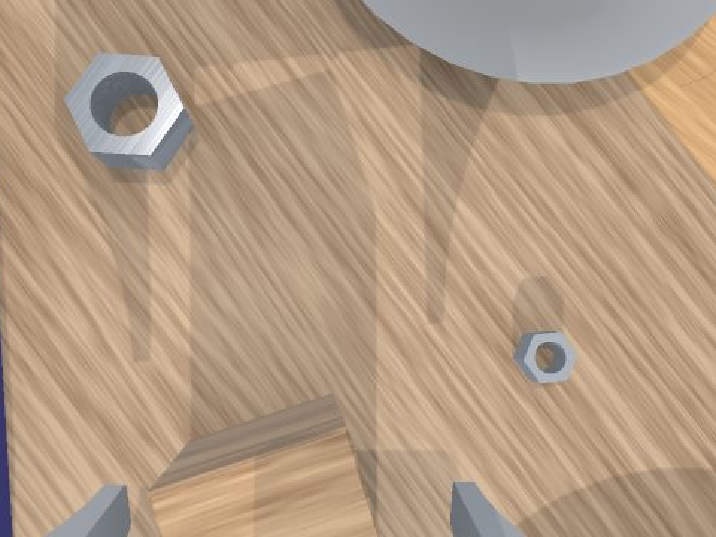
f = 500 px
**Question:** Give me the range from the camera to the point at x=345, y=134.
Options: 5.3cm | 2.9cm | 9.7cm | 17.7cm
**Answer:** 17.7cm

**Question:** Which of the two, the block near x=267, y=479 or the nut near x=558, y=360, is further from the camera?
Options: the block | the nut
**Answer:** the nut

